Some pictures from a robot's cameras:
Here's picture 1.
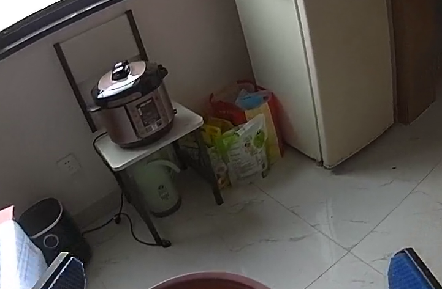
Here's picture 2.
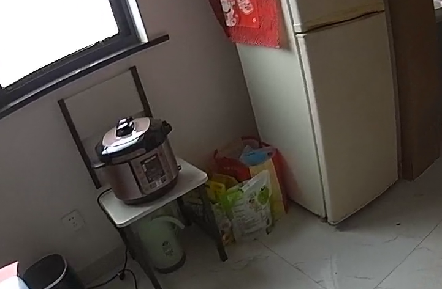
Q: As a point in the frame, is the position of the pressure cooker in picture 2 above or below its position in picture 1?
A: below
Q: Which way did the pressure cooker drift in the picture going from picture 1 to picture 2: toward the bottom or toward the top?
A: toward the bottom
